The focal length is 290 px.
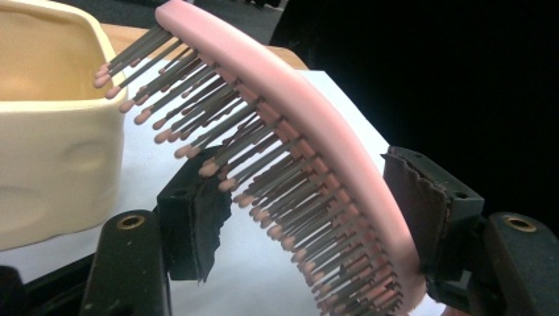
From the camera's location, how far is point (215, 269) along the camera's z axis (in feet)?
0.69

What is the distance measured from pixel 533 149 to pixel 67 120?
0.98 meters

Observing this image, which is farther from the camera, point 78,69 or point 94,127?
point 78,69

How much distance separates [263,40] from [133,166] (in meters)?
1.90

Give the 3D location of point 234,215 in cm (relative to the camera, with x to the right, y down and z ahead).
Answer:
(-3.9, 4.9, 24.7)

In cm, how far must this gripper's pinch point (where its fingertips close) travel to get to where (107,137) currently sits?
9.5

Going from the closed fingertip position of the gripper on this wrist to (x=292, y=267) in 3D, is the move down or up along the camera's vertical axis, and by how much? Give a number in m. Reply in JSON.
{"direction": "down", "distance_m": 0.084}

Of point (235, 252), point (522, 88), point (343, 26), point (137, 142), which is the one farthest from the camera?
point (343, 26)

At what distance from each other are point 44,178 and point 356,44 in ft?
3.71

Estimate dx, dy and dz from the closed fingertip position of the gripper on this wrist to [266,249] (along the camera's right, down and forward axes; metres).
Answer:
(-0.020, 0.069, 0.126)

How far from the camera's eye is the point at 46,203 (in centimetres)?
14.6

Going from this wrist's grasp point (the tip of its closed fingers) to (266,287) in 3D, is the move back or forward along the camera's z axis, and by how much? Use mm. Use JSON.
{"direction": "forward", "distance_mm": 105}

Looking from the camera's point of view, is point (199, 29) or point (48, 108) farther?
point (48, 108)

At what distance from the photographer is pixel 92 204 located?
0.17 metres

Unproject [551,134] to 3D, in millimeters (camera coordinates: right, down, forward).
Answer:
(678, -59, 708)

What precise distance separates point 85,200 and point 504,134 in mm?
965

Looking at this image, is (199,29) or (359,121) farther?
(359,121)

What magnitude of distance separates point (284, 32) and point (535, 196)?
1144 mm

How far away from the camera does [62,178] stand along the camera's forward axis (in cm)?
13.7

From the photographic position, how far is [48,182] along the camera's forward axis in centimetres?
13.5

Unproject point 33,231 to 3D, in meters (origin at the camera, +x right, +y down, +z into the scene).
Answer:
(-0.138, 0.041, 0.159)

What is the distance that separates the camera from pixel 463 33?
814 millimetres

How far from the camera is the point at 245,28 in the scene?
1955 millimetres

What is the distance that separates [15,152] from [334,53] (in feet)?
3.94

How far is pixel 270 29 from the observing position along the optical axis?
213.3cm

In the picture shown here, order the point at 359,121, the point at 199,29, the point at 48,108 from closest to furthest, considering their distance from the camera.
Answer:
the point at 199,29 → the point at 48,108 → the point at 359,121

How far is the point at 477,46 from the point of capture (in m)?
0.79
